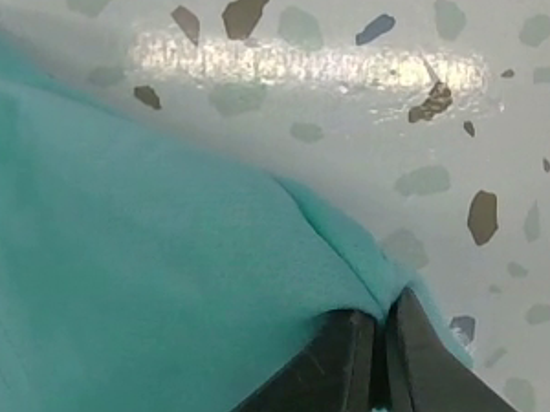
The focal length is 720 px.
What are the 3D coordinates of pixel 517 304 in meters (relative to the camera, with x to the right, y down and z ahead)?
(0.094, 0.038, 0.269)

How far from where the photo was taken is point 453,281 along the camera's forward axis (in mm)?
267

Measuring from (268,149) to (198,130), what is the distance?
2.5cm

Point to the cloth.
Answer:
(118,264)

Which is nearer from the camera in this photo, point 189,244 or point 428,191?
point 189,244

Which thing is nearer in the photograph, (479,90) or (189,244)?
(189,244)

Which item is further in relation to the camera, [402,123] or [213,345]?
[402,123]

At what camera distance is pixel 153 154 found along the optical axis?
0.189 m

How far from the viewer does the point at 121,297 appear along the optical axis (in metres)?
0.200

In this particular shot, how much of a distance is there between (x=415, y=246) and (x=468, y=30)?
8.2cm

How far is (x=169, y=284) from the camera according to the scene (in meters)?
0.184

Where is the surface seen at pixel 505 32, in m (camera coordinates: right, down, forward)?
(0.085, -0.065, 0.260)

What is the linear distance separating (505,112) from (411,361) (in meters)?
0.185

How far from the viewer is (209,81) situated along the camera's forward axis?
10.02 inches

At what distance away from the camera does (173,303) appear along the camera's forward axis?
7.25 inches

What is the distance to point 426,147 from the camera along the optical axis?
0.262m

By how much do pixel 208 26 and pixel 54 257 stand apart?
0.093 m

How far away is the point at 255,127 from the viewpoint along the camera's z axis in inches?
10.11
